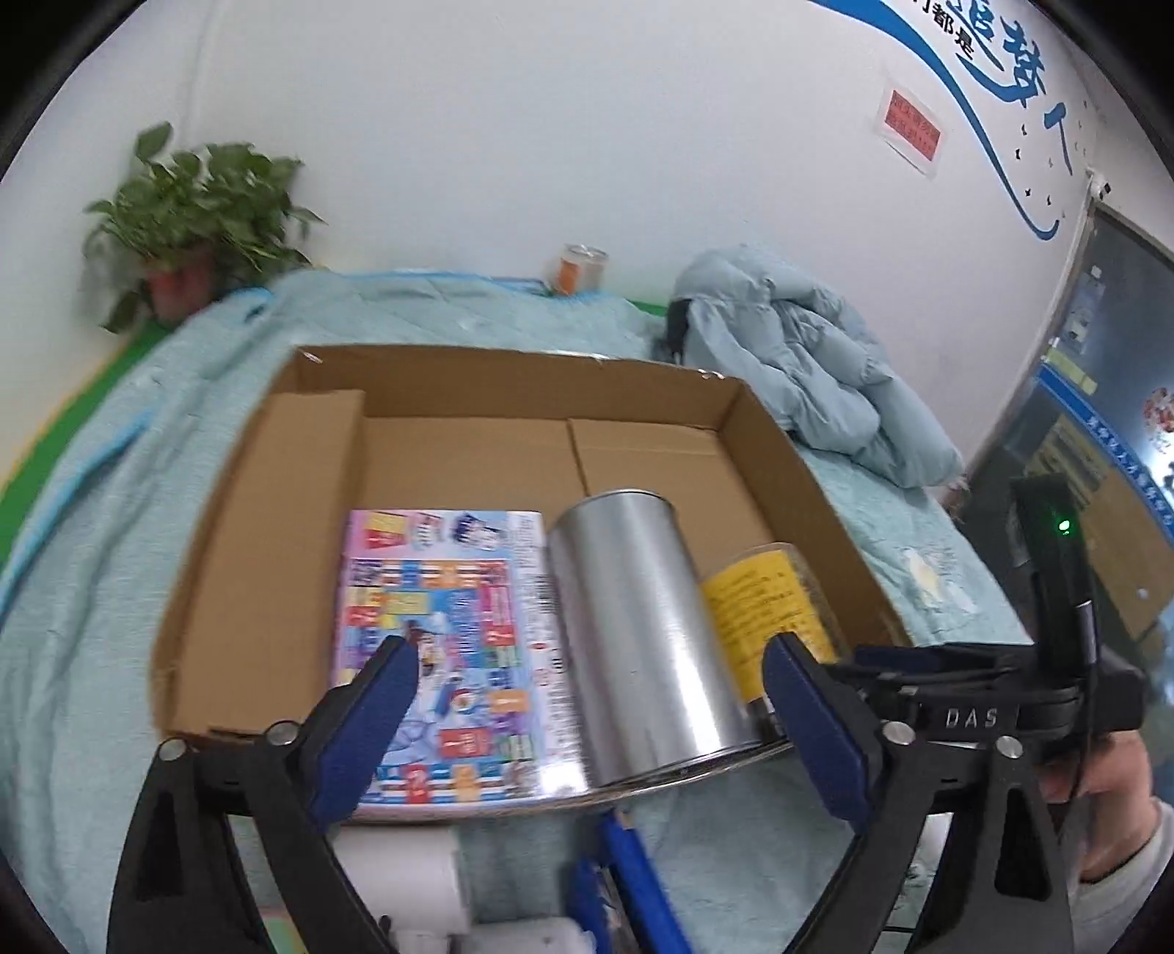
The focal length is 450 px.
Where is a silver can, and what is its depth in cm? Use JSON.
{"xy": [638, 631], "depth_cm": 20.7}
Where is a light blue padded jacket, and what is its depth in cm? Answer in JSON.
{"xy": [807, 367], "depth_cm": 50.5}
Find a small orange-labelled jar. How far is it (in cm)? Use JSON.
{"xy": [580, 268], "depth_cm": 73.8}
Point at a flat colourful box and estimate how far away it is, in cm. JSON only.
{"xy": [447, 587], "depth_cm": 24.4}
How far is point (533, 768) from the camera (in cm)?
19.1
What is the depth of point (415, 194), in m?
0.62
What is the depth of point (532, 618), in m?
0.24
